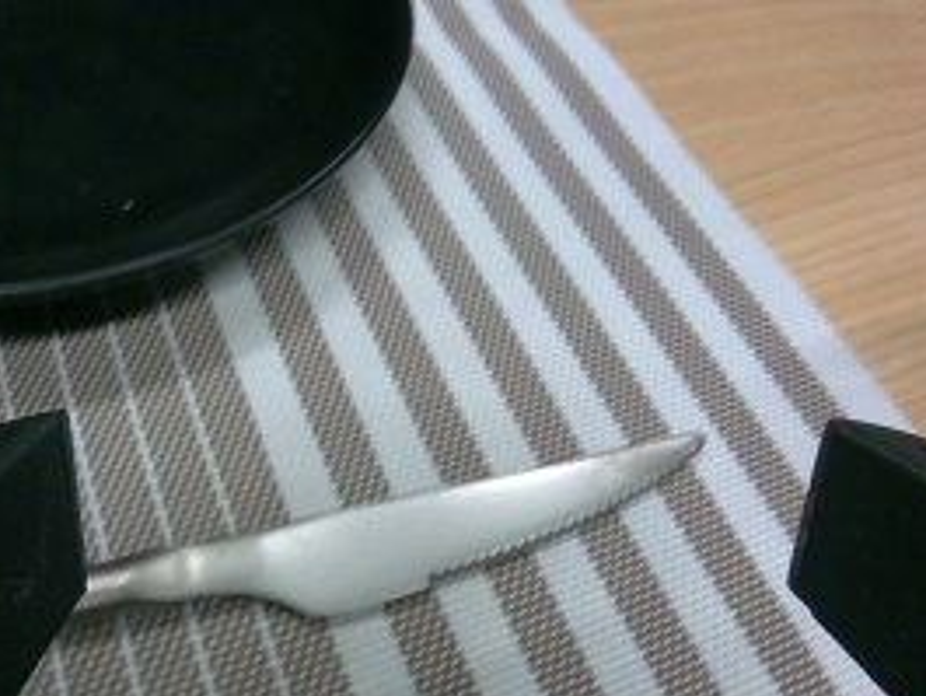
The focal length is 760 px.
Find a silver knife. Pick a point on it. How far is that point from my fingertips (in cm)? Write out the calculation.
Where the fingertips would meet: at (431, 470), depth ~ 11.4 cm
Silver knife: at (396, 543), depth ~ 15.5 cm
Ahead = object depth - fingertip depth = 15.5 - 11.4 = 4.1 cm
Right of the fingertips ~ -0.4 cm
Down from the fingertips ~ 1.8 cm
Distance = sqrt(ahead**2 + right**2 + down**2) = sqrt(4.1**2 + (-0.4)**2 + 1.8**2) = 4.5 cm
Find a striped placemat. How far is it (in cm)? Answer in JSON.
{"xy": [536, 316], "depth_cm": 19.2}
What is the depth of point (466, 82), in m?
0.237
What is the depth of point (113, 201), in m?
0.190
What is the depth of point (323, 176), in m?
0.179
